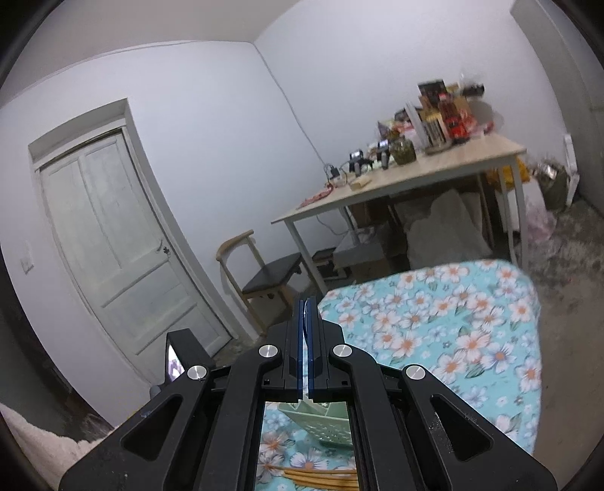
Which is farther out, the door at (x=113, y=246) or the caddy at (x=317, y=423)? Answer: the door
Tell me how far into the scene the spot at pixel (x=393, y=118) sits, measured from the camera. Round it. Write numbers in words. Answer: one hundred fifty-six centimetres
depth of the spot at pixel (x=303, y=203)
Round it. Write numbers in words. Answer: one hundred twenty-nine centimetres
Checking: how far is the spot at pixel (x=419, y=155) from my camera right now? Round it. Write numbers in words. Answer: one hundred seven centimetres
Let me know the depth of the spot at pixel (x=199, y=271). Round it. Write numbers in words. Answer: one hundred forty-nine centimetres
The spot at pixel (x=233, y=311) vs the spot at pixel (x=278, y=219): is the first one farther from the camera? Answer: yes
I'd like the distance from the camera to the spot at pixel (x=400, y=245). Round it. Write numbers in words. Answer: one hundred twenty-six centimetres
